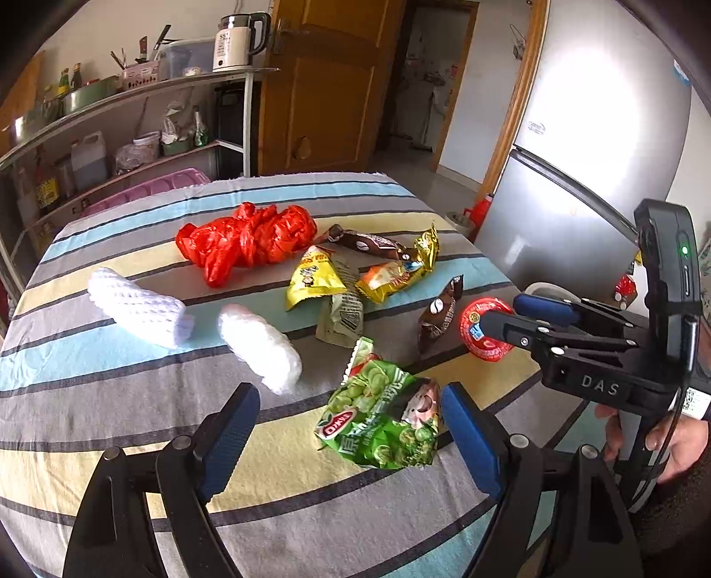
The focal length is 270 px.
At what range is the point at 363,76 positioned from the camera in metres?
1.049

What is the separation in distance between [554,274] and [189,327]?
0.885 m

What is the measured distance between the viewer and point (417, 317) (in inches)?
8.41

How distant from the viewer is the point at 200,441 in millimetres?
70

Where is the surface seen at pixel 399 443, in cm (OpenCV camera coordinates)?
(2.4, 6.8, 12.7)

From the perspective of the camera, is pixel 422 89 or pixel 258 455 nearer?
pixel 258 455

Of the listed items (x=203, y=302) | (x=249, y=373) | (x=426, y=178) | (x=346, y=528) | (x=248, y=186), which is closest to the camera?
(x=346, y=528)

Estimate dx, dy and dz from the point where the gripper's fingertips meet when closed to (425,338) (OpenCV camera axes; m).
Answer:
(0.049, -0.016, 0.048)

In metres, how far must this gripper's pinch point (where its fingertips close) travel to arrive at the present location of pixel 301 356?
0.054

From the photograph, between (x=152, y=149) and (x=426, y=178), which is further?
(x=426, y=178)

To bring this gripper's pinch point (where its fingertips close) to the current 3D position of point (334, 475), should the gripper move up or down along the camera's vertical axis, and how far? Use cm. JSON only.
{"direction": "down", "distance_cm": 5.1}

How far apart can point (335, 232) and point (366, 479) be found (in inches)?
8.26

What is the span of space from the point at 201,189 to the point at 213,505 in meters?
0.385

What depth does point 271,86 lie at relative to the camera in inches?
31.62

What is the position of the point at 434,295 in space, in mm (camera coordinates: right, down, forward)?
(73, -14, 234)

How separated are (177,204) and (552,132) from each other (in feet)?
2.838

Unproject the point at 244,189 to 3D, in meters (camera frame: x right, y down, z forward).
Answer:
(-0.153, -0.172, 0.336)

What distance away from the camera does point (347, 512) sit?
0.111m

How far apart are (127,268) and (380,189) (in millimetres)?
360

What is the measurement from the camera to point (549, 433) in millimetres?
151

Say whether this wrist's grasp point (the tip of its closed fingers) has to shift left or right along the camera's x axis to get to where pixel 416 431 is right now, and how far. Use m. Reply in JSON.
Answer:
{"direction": "right", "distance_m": 0.034}

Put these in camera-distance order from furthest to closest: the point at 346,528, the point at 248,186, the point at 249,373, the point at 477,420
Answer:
1. the point at 248,186
2. the point at 249,373
3. the point at 346,528
4. the point at 477,420

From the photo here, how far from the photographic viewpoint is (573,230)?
0.554 m

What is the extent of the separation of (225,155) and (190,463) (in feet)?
4.430

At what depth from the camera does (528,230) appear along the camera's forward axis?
0.665 meters

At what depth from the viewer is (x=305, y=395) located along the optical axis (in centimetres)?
15.4

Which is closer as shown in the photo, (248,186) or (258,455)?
(258,455)
